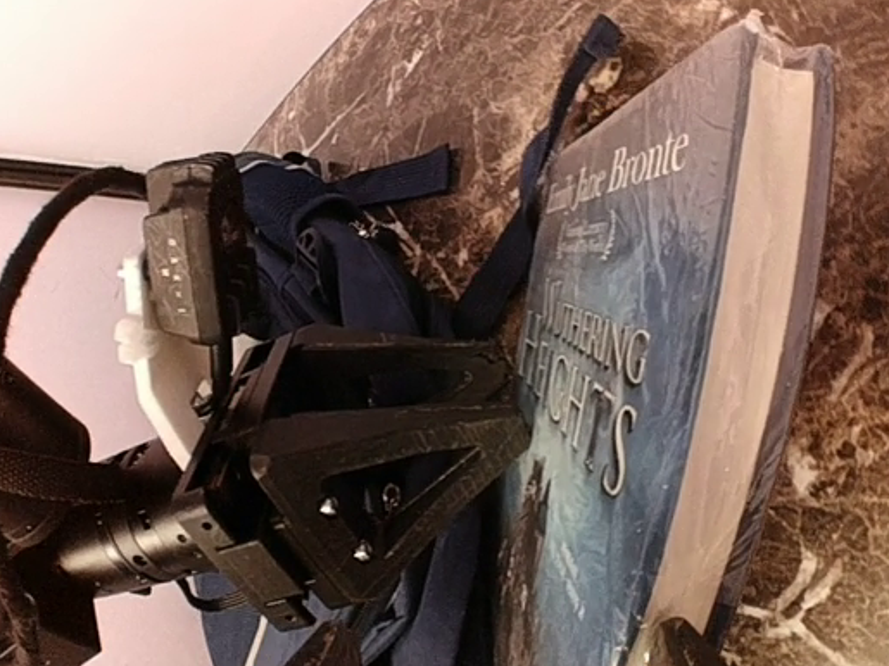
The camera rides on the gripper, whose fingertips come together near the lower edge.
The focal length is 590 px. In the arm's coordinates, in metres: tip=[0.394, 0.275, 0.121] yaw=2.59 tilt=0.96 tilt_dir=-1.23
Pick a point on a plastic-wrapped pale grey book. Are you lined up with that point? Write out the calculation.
Plastic-wrapped pale grey book: at (675, 268)
Where the gripper would land if lowered straight down: (591, 618)
Gap right in the image ≈ 0.020 m
Gap up in the image ≈ 0.067 m
Image right, in the arm's axes = (cos(yaw), sin(yaw)) = (cos(2.59), sin(2.59)) = (-0.852, 0.524)
Image up, in the arm's axes = (-sin(yaw), cos(yaw)) = (-0.524, -0.852)
Move = gap right × image right + gap up × image up = 0.020 × (-0.852, 0.524) + 0.067 × (-0.524, -0.852) = (-0.052, -0.047) m
New position = tip + move = (0.394, 0.275) + (-0.052, -0.047) = (0.342, 0.228) m
Length of the move = √((-0.052)² + (-0.047)²) = 0.070 m
Lined up (within 0.02 m)? 0.070 ≥ 0.02, so no
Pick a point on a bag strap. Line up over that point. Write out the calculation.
Bag strap: at (499, 276)
Where the gripper would land if lowered straight down: (591, 618)
Gap right in the image ≈ -0.114 m
Gap up in the image ≈ 0.099 m
Image right, in the arm's axes = (cos(yaw), sin(yaw)) = (cos(2.59), sin(2.59)) = (-0.852, 0.524)
Image up, in the arm's axes = (-sin(yaw), cos(yaw)) = (-0.524, -0.852)
Move = gap right × image right + gap up × image up = -0.114 × (-0.852, 0.524) + 0.099 × (-0.524, -0.852) = (0.045, -0.144) m
New position = tip + move = (0.394, 0.275) + (0.045, -0.144) = (0.439, 0.131) m
Length of the move = √(0.045² + (-0.144)²) = 0.151 m
Lined up to begin with (within 0.02 m)? 0.151 ≥ 0.02, so no
